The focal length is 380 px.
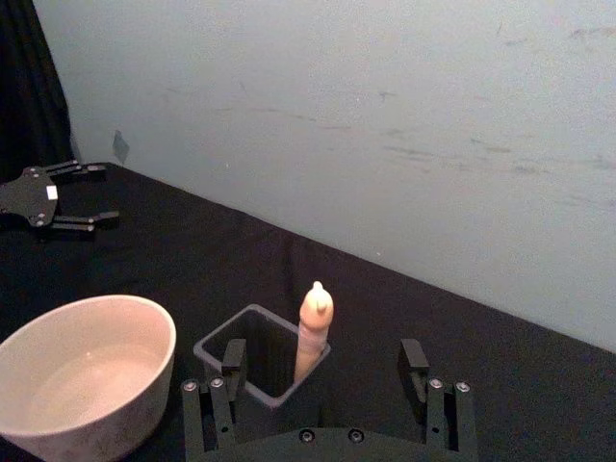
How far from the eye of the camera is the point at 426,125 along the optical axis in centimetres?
41.2

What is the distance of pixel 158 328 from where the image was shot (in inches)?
12.68

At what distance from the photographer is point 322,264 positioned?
1.675ft

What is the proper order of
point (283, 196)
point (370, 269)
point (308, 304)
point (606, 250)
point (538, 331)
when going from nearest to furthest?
point (308, 304), point (606, 250), point (538, 331), point (370, 269), point (283, 196)

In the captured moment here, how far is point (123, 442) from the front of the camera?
26.1 centimetres

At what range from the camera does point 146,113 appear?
0.72 m

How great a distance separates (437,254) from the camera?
464 millimetres

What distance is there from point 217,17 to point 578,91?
450mm

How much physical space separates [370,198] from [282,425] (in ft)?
1.12

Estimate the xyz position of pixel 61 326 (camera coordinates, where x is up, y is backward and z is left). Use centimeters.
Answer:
(-8.1, -31.9, 20.8)

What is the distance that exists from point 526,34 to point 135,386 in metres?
0.46

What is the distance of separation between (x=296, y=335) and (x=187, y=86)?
0.53 meters

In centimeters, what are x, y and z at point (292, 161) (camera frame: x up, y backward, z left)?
(10.1, -54.8, 1.9)

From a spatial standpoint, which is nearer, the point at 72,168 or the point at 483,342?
the point at 483,342

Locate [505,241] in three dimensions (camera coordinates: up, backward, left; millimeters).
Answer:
(-11, -409, -217)

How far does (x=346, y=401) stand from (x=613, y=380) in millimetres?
251

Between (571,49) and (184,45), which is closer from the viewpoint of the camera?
(571,49)

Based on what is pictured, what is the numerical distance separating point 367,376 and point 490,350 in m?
0.13

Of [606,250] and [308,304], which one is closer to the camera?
[308,304]

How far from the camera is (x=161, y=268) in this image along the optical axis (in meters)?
0.51

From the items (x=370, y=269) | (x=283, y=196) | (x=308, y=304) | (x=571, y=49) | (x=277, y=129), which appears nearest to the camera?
(x=308, y=304)

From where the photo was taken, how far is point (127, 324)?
0.34 meters

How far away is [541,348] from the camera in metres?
0.38
